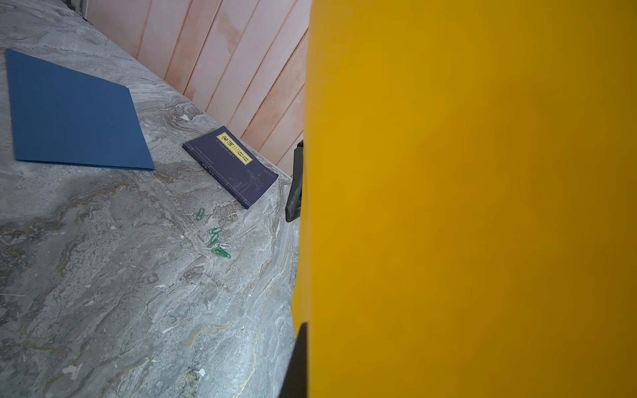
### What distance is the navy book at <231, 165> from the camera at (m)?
Roughly 0.51 meters from the viewpoint.

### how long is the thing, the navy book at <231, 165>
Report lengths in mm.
around 183 millimeters

